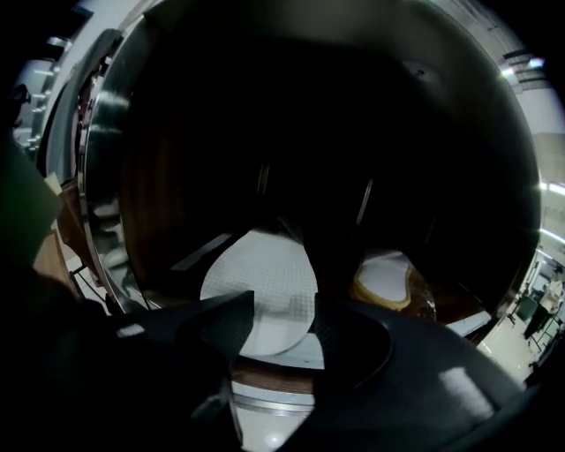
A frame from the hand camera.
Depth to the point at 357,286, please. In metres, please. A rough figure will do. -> About 0.15 m.
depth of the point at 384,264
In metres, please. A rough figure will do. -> Depth: 0.19 m.
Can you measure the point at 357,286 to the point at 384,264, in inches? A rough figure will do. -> ~3 in
